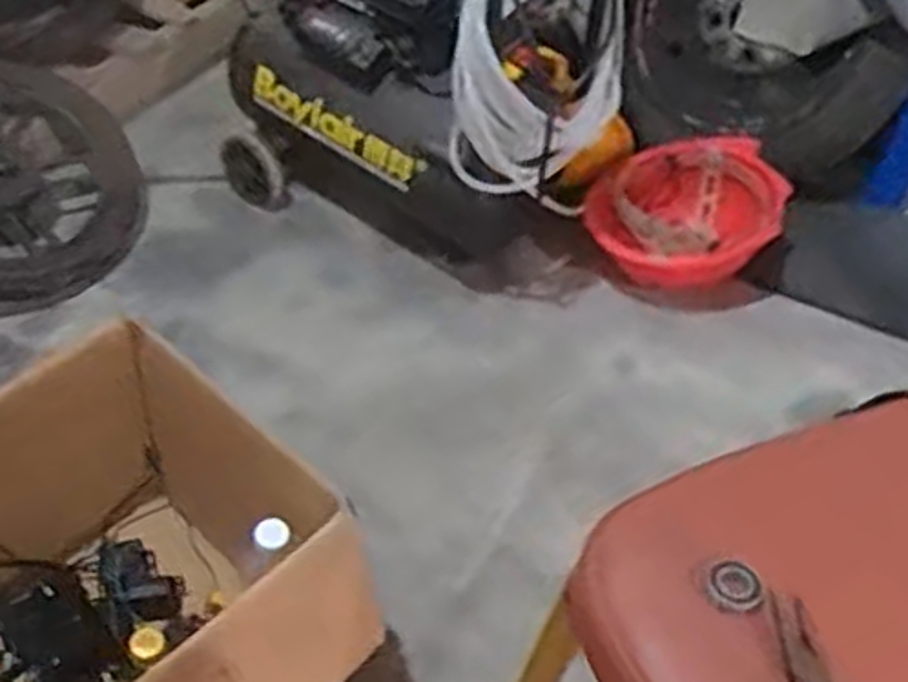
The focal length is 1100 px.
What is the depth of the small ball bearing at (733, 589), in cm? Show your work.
Edge pixels: (704, 587), (763, 587)
Real size ≈ 3.6 cm
Apparent size = 763 - 704 = 59 px
Distance from the camera = focal length * real size / apparent size = 1100 * 3.6 / 59 = 67.1 cm
